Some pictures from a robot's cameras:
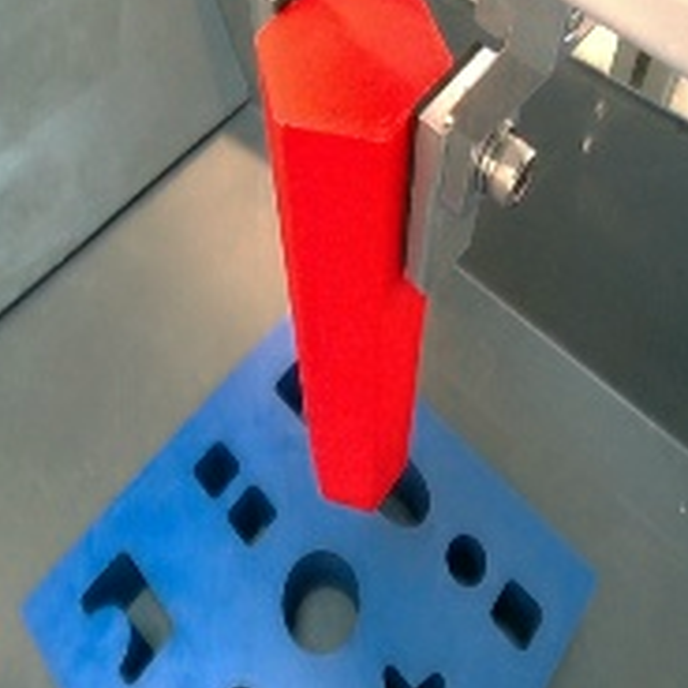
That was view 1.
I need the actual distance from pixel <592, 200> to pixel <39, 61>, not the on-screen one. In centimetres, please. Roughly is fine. ~42cm
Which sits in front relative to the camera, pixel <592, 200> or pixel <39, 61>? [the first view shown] Pixel <592, 200>
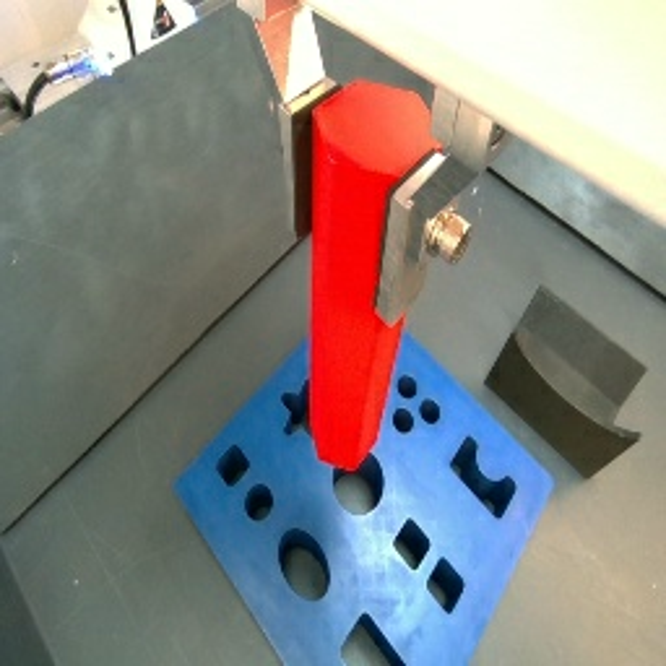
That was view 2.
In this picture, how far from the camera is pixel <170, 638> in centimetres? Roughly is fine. ~32cm
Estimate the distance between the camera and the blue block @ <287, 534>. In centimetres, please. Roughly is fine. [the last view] ~32cm
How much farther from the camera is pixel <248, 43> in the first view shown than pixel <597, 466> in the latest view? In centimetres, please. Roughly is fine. 16cm
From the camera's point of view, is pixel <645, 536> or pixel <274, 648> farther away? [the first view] Pixel <645, 536>
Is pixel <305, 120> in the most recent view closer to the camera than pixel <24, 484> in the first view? Yep
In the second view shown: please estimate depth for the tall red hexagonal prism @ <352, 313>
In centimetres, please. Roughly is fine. ~16cm
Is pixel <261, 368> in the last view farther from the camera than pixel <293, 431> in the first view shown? Yep
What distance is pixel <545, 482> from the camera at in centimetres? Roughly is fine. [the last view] ~34cm
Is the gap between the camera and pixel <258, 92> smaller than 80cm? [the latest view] Yep
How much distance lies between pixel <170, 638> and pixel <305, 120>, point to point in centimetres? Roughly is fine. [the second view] ~32cm
